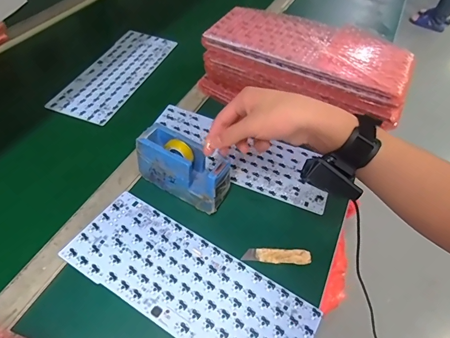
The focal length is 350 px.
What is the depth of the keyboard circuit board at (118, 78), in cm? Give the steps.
Edge pixels: (44, 107), (176, 42)
Real span ≈ 30.0 cm
Span in the image = sqrt((176 - 44)^2 + (107 - 42)^2) = 147 px
Distance = focal length * real span / span in the image = 350 * 30.0 / 147 = 71.4 cm
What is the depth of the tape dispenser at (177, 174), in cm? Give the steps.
Edge pixels: (135, 141), (227, 192)
Real span ≈ 14.9 cm
Span in the image = sqrt((227 - 135)^2 + (192 - 141)^2) = 105 px
Distance = focal length * real span / span in the image = 350 * 14.9 / 105 = 49.7 cm
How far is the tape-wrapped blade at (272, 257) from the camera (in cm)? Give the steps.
Edge pixels: (242, 255), (311, 257)
Real span ≈ 9.2 cm
Span in the image = sqrt((311 - 242)^2 + (257 - 255)^2) = 69 px
Distance = focal length * real span / span in the image = 350 * 9.2 / 69 = 46.7 cm
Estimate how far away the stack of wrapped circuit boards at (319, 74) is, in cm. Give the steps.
Edge pixels: (202, 45), (410, 79)
Real span ≈ 36.4 cm
Span in the image = sqrt((410 - 202)^2 + (79 - 45)^2) = 211 px
Distance = focal length * real span / span in the image = 350 * 36.4 / 211 = 60.4 cm
